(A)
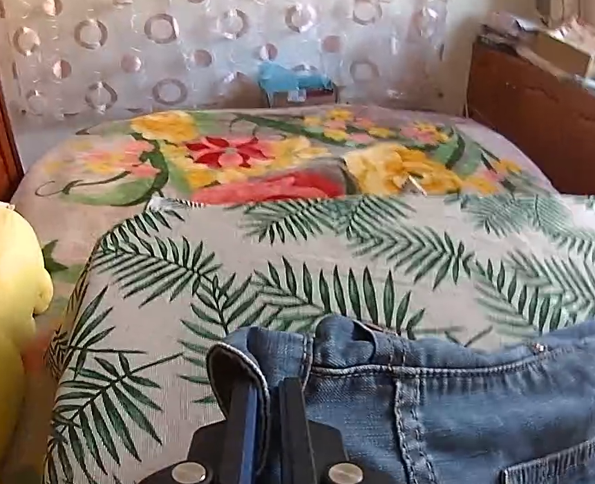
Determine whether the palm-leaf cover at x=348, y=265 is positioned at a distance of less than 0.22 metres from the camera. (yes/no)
no

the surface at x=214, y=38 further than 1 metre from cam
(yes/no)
yes

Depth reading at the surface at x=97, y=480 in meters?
0.162 metres

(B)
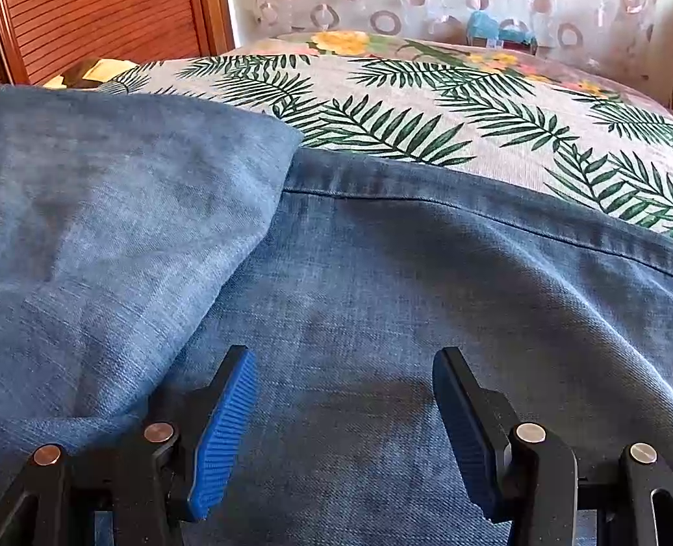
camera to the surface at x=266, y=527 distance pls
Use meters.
0.107 metres

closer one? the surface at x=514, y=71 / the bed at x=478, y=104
the bed at x=478, y=104

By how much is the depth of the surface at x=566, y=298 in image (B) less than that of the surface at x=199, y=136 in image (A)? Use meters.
0.963 metres

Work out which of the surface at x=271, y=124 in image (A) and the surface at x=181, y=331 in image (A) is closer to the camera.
the surface at x=181, y=331 in image (A)

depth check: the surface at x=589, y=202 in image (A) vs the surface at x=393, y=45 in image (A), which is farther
the surface at x=393, y=45 in image (A)

